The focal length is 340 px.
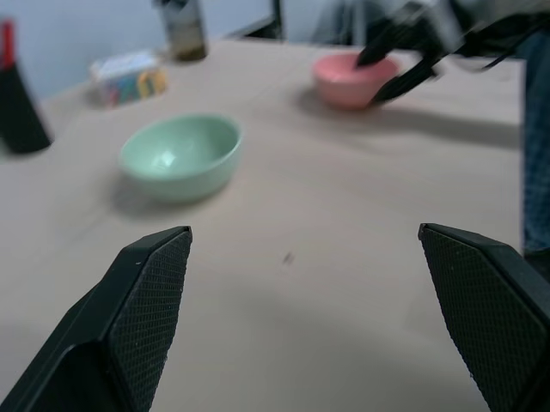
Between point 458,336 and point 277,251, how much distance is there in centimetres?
23.9

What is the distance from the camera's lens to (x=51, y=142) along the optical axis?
21.01 inches

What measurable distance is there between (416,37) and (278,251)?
0.305 meters

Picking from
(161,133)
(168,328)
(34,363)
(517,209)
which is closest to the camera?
(34,363)

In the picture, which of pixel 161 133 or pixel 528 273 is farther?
pixel 161 133

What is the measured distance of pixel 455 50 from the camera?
1.258ft

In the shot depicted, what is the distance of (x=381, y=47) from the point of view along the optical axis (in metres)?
0.449

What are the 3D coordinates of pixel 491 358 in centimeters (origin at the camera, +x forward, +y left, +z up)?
(6.9, -4.4, -3.1)

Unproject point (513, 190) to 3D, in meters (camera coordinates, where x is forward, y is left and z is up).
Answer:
(0.352, -0.250, 0.018)

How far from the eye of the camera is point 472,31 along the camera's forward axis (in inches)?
14.83

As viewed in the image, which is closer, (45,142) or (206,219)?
(206,219)

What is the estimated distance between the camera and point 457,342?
8.2 cm

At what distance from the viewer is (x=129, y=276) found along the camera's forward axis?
0.067m

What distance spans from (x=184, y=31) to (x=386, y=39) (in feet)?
1.565

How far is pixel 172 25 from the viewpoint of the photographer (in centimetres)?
71.1

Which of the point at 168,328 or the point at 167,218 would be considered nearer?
the point at 168,328

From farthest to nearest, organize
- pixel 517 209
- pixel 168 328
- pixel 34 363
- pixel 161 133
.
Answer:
1. pixel 161 133
2. pixel 517 209
3. pixel 168 328
4. pixel 34 363

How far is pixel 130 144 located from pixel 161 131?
5.1 cm

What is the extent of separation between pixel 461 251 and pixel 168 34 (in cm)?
80.0

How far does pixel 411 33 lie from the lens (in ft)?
1.311

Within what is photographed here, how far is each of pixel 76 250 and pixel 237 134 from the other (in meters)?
0.209

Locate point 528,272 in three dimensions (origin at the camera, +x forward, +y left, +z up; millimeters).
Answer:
(67, -50, -13)

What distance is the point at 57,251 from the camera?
34.5 cm
